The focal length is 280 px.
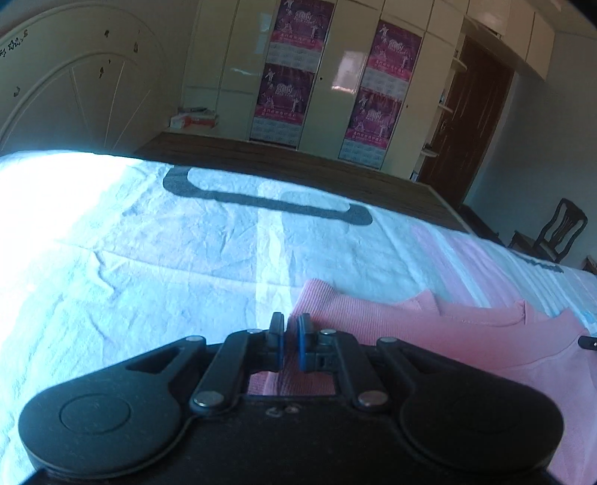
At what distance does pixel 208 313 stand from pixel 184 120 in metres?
1.874

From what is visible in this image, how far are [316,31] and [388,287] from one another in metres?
2.141

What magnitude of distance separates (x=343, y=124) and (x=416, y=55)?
901mm

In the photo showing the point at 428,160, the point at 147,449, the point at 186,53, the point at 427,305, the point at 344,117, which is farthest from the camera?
the point at 428,160

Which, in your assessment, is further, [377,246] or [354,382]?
[377,246]

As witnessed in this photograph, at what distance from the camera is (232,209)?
271mm

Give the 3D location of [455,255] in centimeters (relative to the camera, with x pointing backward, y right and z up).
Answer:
(-31.9, 21.2, -0.4)

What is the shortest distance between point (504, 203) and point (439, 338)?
329.4 centimetres

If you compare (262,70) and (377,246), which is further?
(262,70)

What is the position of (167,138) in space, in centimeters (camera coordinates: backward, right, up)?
(-146.4, -75.5, 69.1)

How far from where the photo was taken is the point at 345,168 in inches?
62.99

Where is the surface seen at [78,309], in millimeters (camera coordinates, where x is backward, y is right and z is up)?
(-136, -137, -37)

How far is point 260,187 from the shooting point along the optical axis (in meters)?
0.319

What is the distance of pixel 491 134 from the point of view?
2.509 m

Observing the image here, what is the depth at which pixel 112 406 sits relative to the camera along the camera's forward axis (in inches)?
1.90

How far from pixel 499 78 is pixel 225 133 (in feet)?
10.212

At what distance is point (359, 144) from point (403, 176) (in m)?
0.543

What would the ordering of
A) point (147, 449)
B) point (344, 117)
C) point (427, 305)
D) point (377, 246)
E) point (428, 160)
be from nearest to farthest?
1. point (147, 449)
2. point (427, 305)
3. point (377, 246)
4. point (344, 117)
5. point (428, 160)

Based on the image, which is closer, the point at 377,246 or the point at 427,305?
the point at 427,305

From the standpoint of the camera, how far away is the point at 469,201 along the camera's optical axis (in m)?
3.044

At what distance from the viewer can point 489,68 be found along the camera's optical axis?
6.535ft

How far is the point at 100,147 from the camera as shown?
34.48 inches

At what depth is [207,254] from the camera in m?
0.211
